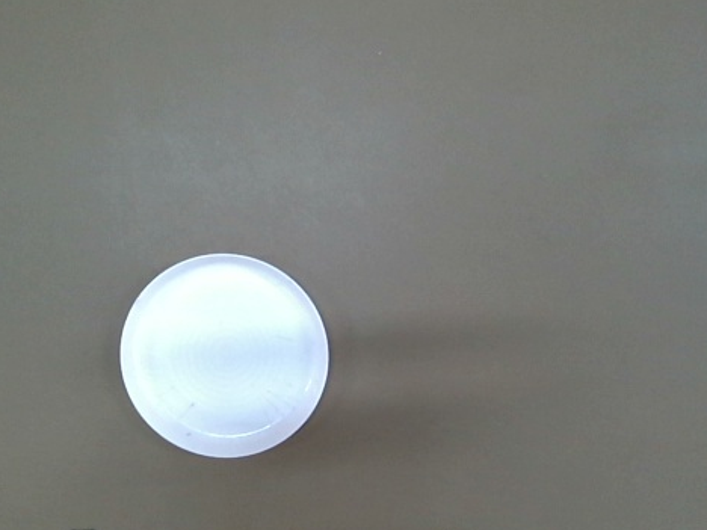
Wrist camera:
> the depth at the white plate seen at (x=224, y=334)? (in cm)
The camera is 53.5 cm from the white plate seen at (x=224, y=334).
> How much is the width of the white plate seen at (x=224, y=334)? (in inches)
About 7.3 in across.
